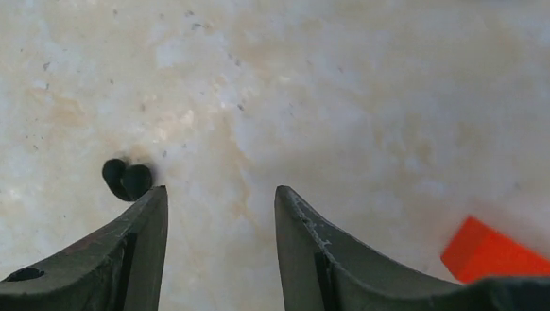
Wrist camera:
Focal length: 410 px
- The small red block located at (498, 251) — depth?
[a] 37.6 centimeters
[b] 17.2 centimeters
- b
- How much distance separates the camera from the spot at pixel (236, 103)?
[a] 57.9 centimeters
[b] 20.2 centimeters
[c] 11.9 centimeters
[d] 34.2 centimeters
- b
- From the camera, how far is the spot at pixel (435, 287)?
[a] 3.6 centimeters
[b] 6.5 centimeters
- b
- Estimate the distance from the camera to the spot at pixel (490, 270).
[a] 17.3 centimeters
[b] 9.0 centimeters
- a
